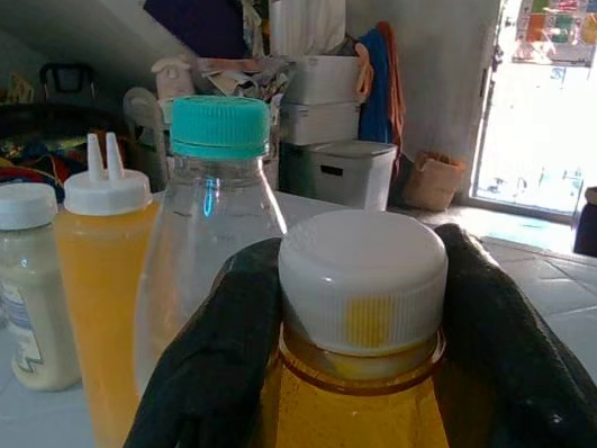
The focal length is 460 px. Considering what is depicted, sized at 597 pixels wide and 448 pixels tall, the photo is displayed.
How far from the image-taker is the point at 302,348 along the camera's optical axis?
74 millimetres

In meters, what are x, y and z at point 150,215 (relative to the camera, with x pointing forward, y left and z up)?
(0.222, 0.071, 0.004)

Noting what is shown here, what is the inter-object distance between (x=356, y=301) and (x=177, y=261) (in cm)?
9.1

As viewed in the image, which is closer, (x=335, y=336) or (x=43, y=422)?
(x=335, y=336)

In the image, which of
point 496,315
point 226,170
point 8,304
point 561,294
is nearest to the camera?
point 496,315

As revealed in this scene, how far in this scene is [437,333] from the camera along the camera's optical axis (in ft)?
0.246

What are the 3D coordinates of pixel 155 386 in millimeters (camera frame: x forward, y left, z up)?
(62, 19, -22)

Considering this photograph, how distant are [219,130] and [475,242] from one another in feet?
0.259

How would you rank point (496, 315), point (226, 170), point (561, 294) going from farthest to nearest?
1. point (561, 294)
2. point (226, 170)
3. point (496, 315)

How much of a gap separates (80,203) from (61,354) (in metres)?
0.163

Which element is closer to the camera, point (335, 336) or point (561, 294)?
point (335, 336)

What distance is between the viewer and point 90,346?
229 mm

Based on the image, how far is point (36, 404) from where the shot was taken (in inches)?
12.46

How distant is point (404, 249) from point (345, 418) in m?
0.030

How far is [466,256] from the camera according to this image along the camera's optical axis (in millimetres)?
80

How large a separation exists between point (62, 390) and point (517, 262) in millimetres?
513

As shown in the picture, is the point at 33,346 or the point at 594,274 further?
the point at 594,274

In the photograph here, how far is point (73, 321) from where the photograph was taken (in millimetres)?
230

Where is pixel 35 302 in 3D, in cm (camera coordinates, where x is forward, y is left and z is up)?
(29.8, 16.8, -5.0)

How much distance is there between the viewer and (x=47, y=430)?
296mm

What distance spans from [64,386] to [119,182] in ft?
0.642

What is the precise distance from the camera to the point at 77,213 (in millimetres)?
210

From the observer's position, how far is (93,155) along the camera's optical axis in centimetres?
21.3
